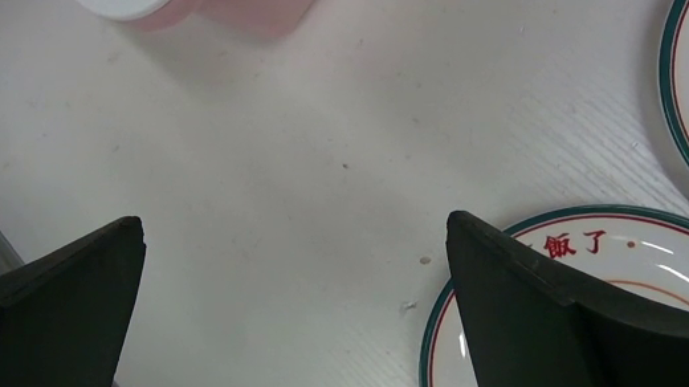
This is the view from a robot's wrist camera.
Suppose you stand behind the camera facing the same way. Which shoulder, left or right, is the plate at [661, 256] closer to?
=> right
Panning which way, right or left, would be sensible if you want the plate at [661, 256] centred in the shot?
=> right
